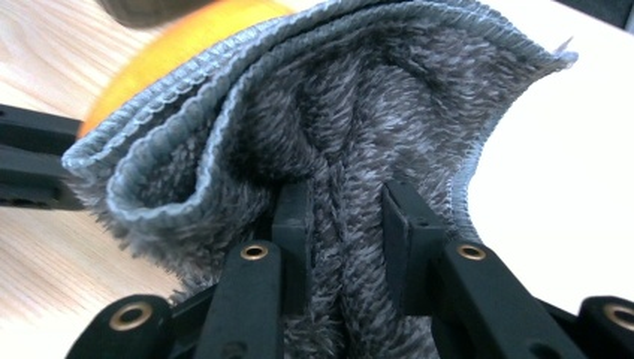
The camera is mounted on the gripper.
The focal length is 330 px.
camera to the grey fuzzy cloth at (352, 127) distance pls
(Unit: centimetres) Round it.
The depth is 10 cm.
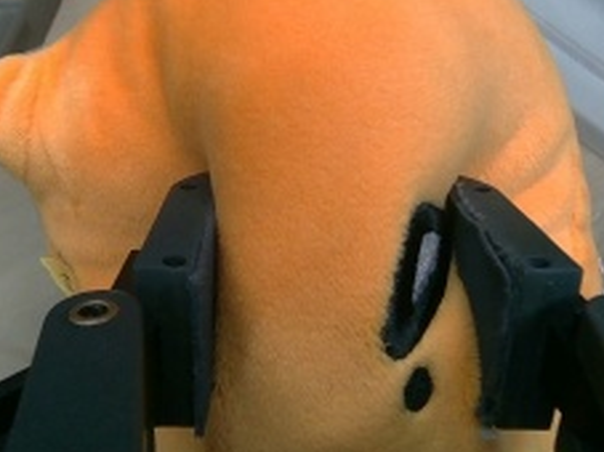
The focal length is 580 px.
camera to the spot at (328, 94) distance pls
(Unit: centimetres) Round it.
The depth is 9 cm.
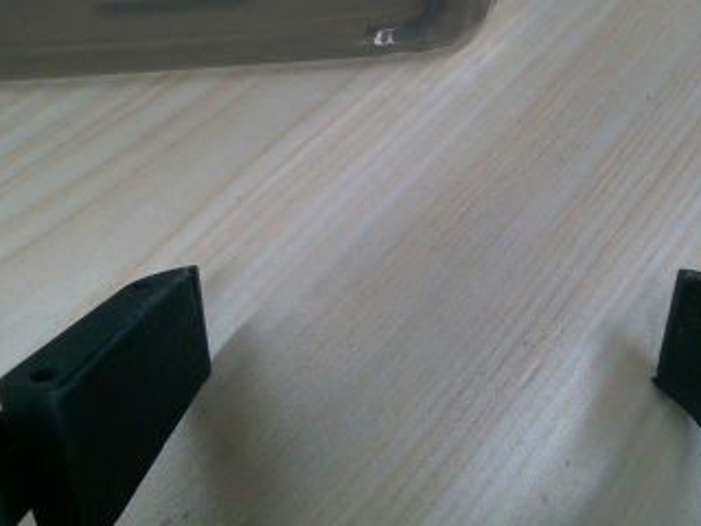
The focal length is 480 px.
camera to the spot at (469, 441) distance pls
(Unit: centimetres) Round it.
The depth is 9 cm.
